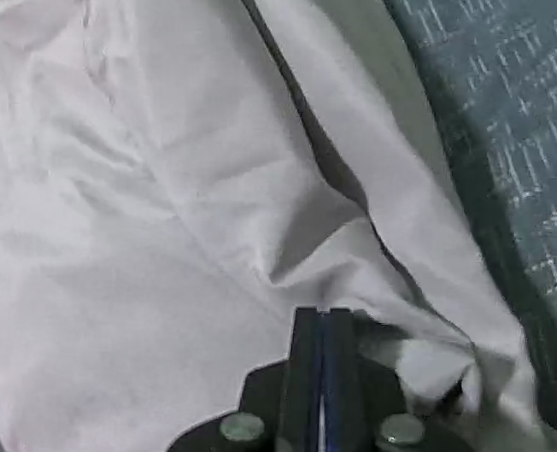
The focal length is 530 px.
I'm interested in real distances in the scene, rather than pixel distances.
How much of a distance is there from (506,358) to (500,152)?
0.060 m

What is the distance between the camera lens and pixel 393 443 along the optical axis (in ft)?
0.249

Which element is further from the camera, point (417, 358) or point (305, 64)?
point (305, 64)

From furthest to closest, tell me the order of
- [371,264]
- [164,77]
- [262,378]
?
[164,77]
[371,264]
[262,378]

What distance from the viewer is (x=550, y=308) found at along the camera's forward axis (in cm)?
11.2

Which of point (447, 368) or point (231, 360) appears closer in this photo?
point (447, 368)

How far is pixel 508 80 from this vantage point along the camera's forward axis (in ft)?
0.462

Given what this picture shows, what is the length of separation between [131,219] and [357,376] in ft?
0.325

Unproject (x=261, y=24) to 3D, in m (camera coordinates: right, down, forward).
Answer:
(-0.006, -0.063, 0.158)

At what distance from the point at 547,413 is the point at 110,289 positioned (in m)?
0.130

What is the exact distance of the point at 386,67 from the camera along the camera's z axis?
149 mm

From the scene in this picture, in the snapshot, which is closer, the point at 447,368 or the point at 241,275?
the point at 447,368

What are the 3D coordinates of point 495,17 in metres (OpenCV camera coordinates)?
(0.070, -0.067, 0.151)

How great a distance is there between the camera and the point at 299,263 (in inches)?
5.14

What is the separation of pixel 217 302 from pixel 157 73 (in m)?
0.070

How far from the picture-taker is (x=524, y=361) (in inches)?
4.04

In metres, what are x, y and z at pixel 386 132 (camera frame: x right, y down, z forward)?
(0.027, -0.024, 0.131)

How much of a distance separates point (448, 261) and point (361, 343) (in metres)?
0.028

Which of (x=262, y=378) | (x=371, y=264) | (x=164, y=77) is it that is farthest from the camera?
(x=164, y=77)

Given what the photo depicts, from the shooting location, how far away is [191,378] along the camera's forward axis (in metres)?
0.142

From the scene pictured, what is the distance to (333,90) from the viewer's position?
142 millimetres

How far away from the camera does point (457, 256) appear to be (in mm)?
118
